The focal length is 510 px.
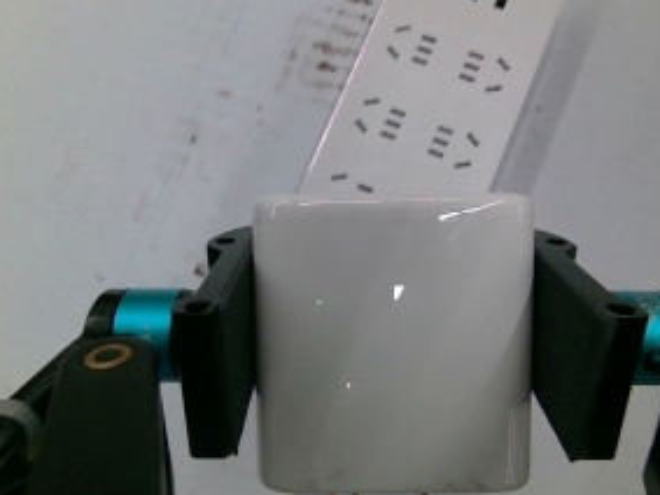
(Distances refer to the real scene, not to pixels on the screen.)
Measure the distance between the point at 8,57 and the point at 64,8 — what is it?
4.5cm

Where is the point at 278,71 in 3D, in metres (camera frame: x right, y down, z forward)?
(-0.029, -0.101, 0.294)

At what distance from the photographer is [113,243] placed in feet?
0.949

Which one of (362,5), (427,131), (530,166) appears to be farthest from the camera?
(362,5)

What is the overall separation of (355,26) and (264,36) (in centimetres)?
5.3

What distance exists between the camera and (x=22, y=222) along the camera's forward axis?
0.297m

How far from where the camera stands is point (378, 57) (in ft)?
0.850

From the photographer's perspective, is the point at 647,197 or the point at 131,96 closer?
the point at 647,197

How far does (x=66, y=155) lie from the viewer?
300 millimetres

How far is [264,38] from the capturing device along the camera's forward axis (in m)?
0.298

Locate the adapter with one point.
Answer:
[395, 339]

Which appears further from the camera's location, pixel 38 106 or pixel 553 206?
pixel 38 106

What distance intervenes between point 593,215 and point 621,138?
0.149ft

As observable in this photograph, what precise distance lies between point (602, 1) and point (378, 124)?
152mm

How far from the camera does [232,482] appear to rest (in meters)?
0.263

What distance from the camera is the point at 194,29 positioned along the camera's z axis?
0.995ft

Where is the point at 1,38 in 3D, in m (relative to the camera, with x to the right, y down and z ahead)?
(-0.202, -0.128, 0.316)

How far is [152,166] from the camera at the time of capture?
0.963 ft
